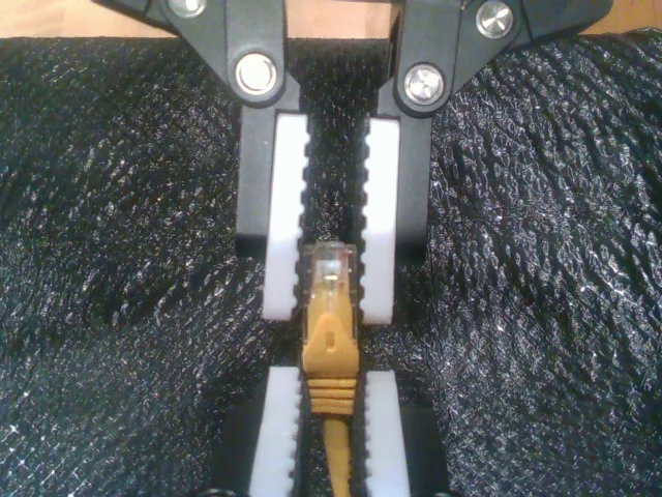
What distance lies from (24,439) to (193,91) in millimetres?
235

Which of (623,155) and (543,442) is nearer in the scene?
(543,442)

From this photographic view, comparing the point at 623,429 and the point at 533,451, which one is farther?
the point at 623,429

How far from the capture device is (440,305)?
14.88 inches

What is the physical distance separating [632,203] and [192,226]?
27.0 centimetres

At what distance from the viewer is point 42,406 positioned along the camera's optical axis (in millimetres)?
372

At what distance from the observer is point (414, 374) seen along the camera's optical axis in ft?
1.213

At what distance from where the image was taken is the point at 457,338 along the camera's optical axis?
374 millimetres

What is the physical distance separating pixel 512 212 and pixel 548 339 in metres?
0.078

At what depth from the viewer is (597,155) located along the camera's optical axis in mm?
392

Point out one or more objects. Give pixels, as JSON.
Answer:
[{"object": "clear plug", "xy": [329, 265]}]

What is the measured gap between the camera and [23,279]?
39.3cm

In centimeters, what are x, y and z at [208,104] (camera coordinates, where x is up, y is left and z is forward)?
(9.3, 8.5, 41.3)

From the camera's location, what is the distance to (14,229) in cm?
39.9

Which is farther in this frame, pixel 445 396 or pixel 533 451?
pixel 445 396

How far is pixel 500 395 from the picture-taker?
0.365 meters

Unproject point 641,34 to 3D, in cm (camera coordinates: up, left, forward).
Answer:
(13.9, -20.0, 41.8)

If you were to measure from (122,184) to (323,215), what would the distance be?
12.9 cm
